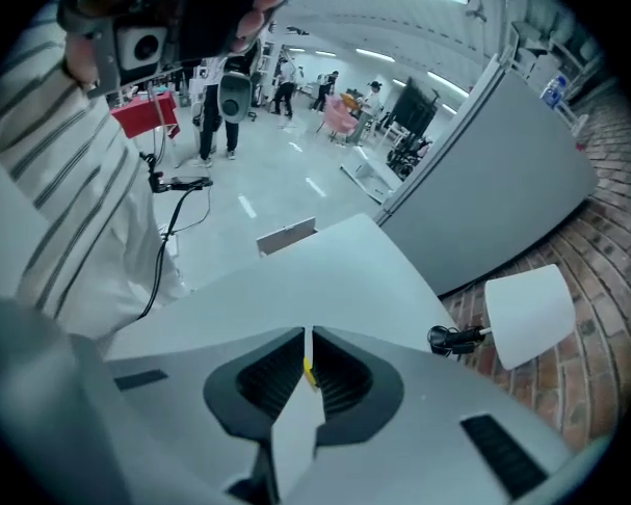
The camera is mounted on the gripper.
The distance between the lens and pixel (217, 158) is one hundred fifty centimetres.
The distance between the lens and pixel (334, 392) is eight centimetres.
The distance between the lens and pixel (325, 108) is two hundred sixty-five centimetres.
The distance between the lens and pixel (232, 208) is one hundred twenty-four centimetres.
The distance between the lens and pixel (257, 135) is two hundred five centimetres.
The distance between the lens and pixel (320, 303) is thirty-two centimetres.
